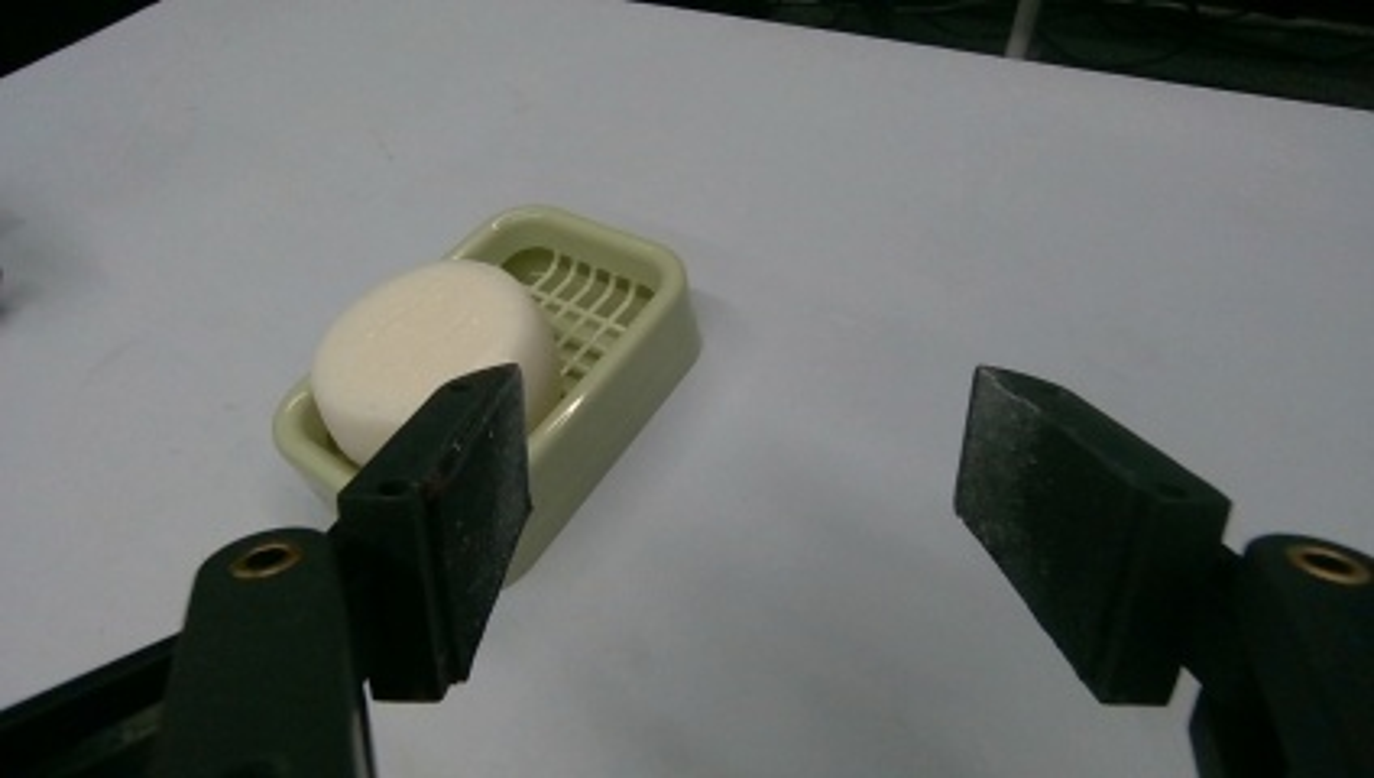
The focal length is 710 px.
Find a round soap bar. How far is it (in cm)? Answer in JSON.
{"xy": [445, 322], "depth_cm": 19.3}
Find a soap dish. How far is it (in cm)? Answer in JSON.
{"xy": [604, 280], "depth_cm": 25.2}
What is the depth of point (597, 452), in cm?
21.0
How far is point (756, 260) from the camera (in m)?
0.271
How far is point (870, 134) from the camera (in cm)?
31.4
